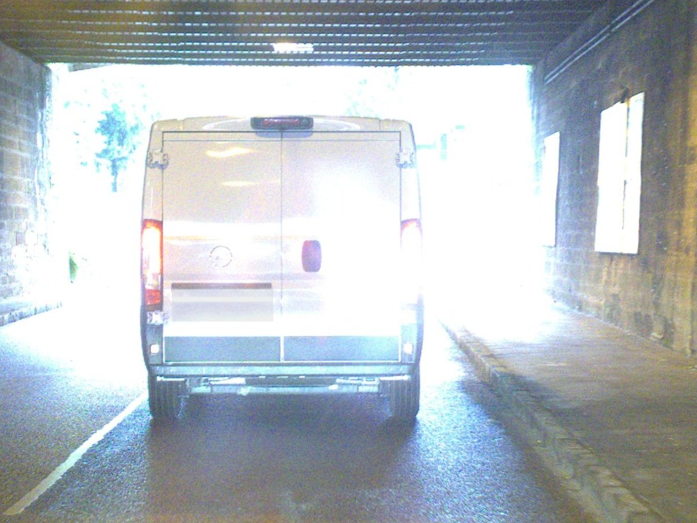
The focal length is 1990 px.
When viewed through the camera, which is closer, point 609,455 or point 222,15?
point 609,455

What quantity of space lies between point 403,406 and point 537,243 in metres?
25.6

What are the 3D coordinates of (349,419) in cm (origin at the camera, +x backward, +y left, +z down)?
(-1445, -1, 114)

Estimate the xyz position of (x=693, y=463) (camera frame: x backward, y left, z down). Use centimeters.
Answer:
(-1089, -189, 110)

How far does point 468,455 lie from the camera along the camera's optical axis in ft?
40.6

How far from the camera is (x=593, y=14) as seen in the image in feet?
97.9

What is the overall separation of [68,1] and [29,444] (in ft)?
53.3

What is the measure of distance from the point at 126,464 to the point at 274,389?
2276 millimetres

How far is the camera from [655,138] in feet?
73.7

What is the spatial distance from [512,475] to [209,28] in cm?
2056

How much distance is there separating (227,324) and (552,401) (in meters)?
2.59

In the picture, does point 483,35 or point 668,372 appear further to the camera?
point 483,35

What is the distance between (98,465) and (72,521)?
2.09m

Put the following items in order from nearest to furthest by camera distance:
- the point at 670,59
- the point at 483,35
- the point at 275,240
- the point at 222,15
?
the point at 275,240
the point at 670,59
the point at 222,15
the point at 483,35

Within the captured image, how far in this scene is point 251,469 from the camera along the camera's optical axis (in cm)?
1179

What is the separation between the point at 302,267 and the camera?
44.7ft

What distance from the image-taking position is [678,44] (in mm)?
20993

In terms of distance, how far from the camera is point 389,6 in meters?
28.3

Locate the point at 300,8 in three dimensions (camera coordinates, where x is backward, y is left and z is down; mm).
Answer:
(-28306, 687, -3579)

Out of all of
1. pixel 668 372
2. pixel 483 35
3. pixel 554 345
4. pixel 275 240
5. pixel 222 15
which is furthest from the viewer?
pixel 483 35

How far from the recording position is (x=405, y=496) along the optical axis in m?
10.8

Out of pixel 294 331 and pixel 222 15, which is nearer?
pixel 294 331

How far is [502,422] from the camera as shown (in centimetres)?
1418
